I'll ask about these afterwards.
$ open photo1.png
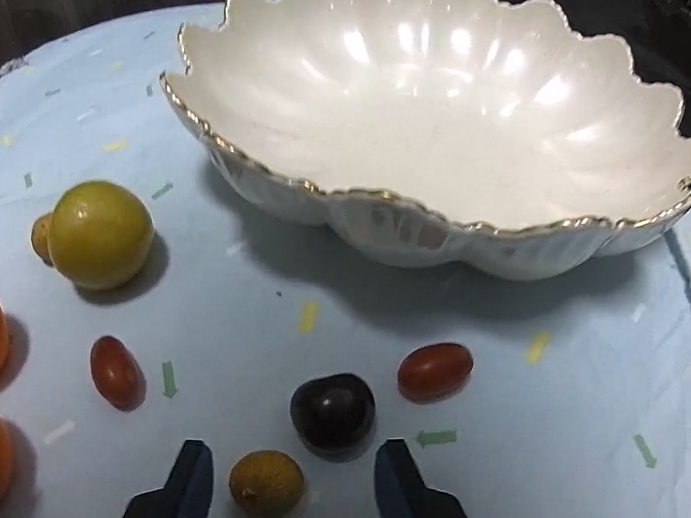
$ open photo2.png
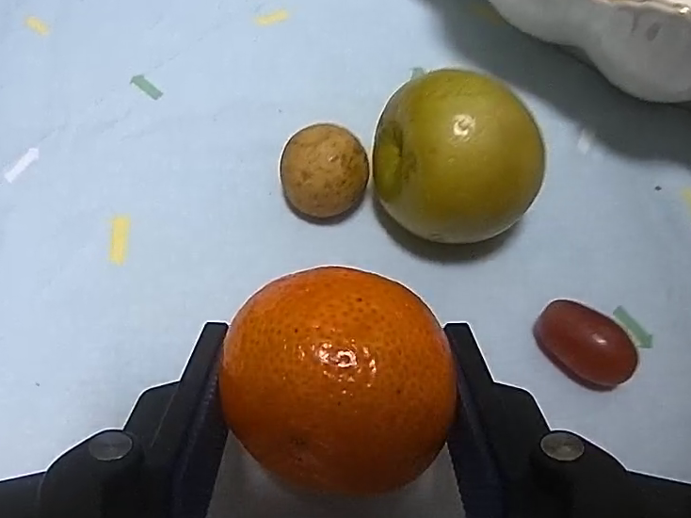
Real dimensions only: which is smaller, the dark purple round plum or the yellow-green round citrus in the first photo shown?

the dark purple round plum

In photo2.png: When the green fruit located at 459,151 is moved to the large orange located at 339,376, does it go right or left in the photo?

left

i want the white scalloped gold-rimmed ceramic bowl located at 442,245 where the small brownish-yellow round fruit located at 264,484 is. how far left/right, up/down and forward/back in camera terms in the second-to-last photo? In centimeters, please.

5.6 centimetres left, 7.3 centimetres down and 0.8 centimetres back

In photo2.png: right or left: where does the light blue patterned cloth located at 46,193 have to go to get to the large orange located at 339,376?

right

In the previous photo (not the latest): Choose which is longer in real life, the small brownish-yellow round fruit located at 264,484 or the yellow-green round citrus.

the yellow-green round citrus

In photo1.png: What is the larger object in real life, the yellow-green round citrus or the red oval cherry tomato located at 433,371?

the yellow-green round citrus

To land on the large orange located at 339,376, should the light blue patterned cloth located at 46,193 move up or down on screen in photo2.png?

down

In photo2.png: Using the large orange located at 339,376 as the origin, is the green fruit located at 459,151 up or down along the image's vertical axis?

up

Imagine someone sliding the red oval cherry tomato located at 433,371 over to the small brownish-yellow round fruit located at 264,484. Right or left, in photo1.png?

left

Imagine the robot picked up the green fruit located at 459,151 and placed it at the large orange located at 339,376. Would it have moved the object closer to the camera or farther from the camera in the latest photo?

closer

